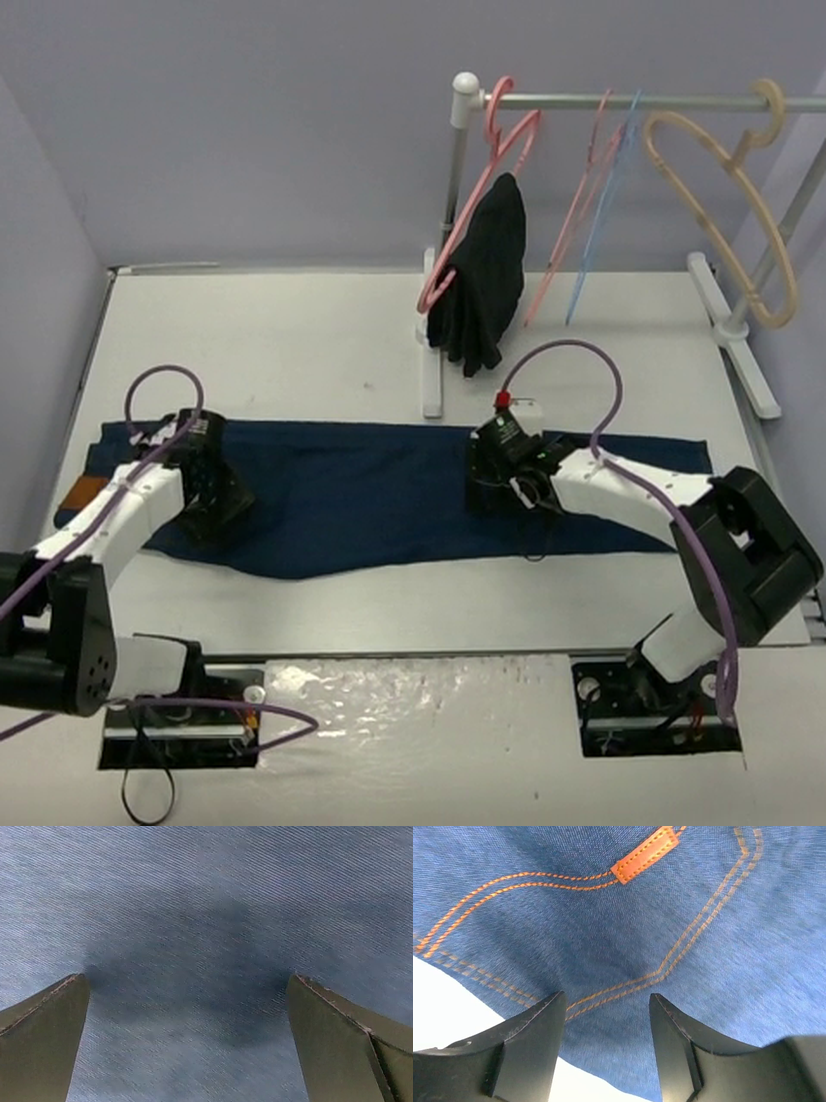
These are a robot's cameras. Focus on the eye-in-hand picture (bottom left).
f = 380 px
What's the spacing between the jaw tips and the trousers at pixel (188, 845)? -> 5.3 cm
